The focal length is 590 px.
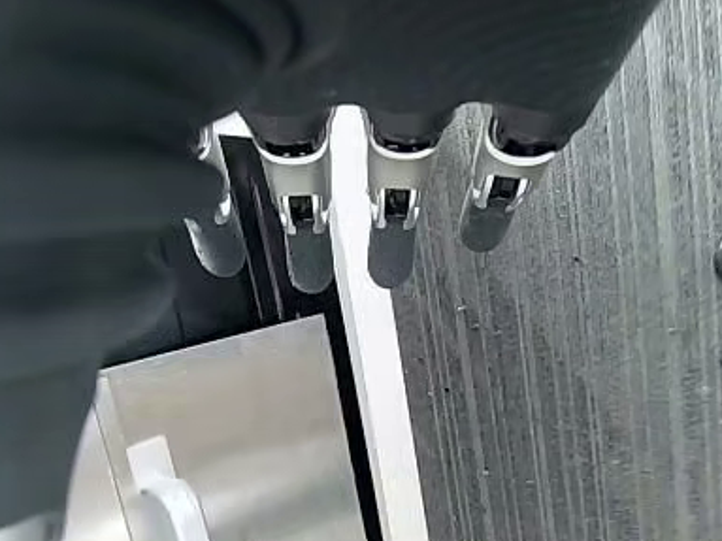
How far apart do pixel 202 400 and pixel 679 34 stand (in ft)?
1.81

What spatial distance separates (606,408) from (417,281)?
0.907ft

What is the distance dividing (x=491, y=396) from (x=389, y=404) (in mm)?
131

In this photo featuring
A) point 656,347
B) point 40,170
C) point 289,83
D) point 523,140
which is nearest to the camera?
point 40,170

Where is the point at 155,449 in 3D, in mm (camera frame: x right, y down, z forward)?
(-102, 89, 280)

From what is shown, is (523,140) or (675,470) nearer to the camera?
(523,140)

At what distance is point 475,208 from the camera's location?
0.16m

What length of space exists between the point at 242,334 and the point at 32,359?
11.21 inches

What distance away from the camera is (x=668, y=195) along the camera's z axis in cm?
61.3

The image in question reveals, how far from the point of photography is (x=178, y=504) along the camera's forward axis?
0.28 m

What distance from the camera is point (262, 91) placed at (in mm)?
80

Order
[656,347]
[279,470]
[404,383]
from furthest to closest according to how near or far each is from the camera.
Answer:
[404,383] → [656,347] → [279,470]

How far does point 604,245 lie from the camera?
2.140 ft

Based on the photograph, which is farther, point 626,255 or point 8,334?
point 626,255

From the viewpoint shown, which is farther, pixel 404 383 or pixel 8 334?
pixel 404 383

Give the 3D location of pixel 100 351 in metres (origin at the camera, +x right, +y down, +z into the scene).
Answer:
(-0.028, 0.009, 0.061)

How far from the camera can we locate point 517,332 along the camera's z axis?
720 mm

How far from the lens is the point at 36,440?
56 mm

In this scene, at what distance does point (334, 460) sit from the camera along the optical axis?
1.218 feet

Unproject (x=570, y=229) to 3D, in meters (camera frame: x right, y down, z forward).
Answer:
(0.229, -0.042, 0.671)

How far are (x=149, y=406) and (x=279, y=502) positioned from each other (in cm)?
10.1

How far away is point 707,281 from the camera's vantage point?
60.1 cm

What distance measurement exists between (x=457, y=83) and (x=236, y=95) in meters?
0.03
